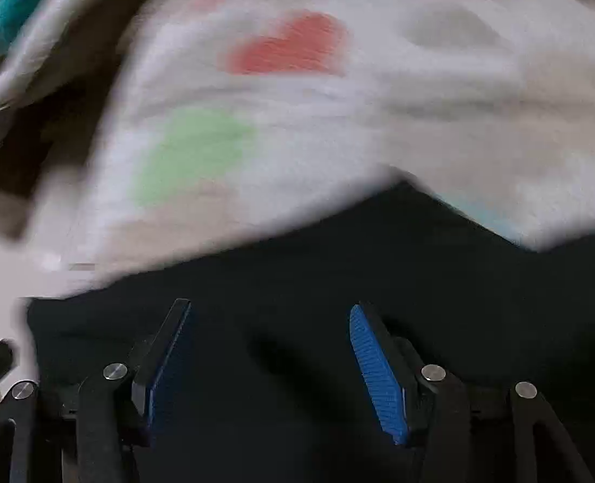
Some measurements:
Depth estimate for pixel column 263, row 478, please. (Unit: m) It's 0.134 m away.
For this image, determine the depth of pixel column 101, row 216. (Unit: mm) About 230 mm.
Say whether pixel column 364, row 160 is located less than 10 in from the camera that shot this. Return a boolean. True
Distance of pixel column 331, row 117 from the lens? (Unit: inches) Depth: 7.7 in.
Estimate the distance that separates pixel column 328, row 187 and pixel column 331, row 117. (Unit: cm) Close to 4.7 cm.
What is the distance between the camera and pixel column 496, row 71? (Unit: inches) About 6.6 in.
